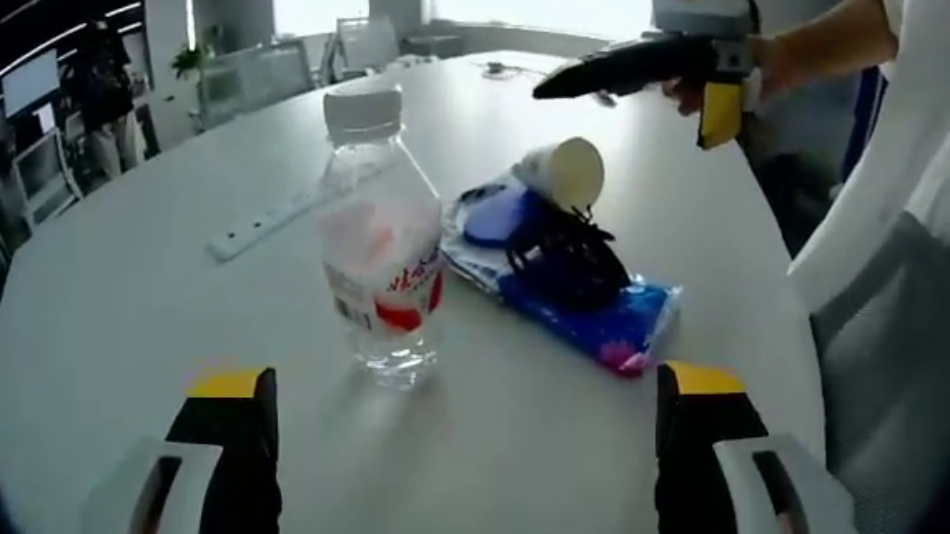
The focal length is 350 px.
Sorting items by how far they are from the camera, farthest first, does the paper cup come after the bottle at column 380, row 212? no
From the camera's view, is the claim 'the paper cup is not right of the bottle at column 380, row 212' mistaken? yes
If a line-scan sensor read this frame column by column starting from the right edge, which would it capture first, the bottle at column 380, row 212 or the paper cup? the paper cup
